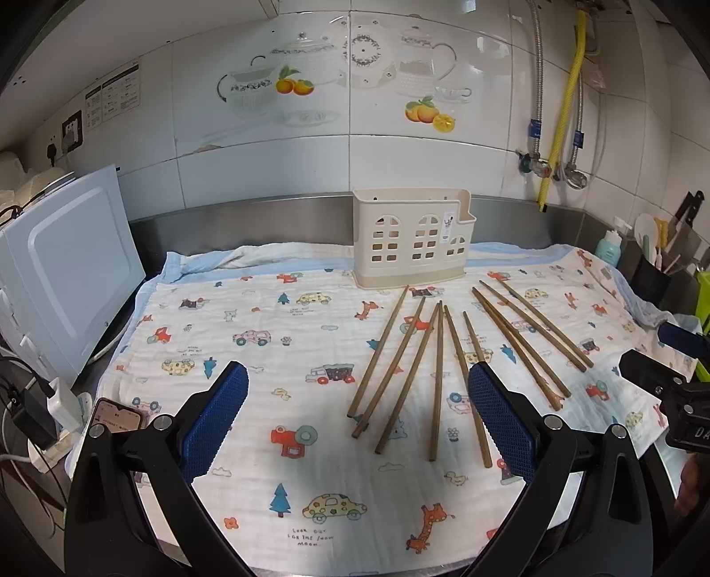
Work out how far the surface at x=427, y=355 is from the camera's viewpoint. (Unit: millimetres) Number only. 316
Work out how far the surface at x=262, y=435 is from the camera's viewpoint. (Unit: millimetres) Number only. 224
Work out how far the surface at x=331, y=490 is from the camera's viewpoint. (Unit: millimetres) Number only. 184
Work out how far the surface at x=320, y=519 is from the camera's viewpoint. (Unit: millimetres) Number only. 160
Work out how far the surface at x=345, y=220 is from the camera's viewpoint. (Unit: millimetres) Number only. 491
